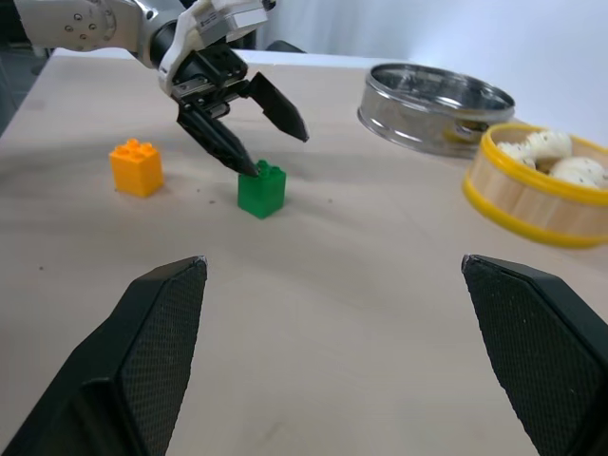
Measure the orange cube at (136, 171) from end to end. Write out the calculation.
Actual size ≈ 5.1 cm
Edges: (131, 138), (141, 197)
Apparent size = √((141 - 131)² + (197 - 138)²) = 60 px
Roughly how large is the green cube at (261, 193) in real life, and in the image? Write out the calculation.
Actual size ≈ 4.9 cm
Edges: (259, 218), (264, 161)
Apparent size = √((264 - 259)² + (218 - 161)²) = 57 px
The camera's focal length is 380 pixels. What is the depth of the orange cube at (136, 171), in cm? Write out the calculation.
Depth = focal length × actual size / apparent size = 380 × 5.1 / 60 = 32.3 cm
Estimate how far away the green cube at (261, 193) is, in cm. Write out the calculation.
Depth = focal length × actual size / apparent size = 380 × 4.9 / 57 = 32.7 cm
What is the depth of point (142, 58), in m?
0.33
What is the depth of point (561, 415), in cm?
6.5
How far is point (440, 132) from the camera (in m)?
0.51
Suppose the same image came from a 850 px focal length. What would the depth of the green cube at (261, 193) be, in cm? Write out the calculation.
Depth = focal length × actual size / apparent size = 850 × 4.9 / 57 = 73.1 cm
